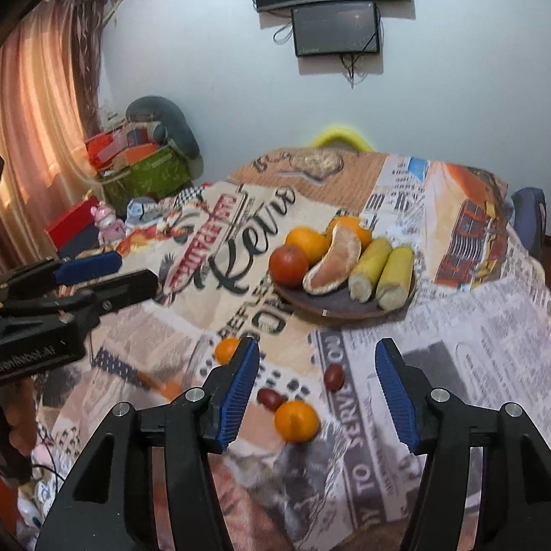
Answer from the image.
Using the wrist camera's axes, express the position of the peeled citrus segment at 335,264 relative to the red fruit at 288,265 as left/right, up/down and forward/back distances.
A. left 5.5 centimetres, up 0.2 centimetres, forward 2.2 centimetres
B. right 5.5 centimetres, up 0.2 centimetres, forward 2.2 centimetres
B.
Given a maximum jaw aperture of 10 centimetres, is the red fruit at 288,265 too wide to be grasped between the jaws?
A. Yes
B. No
B.
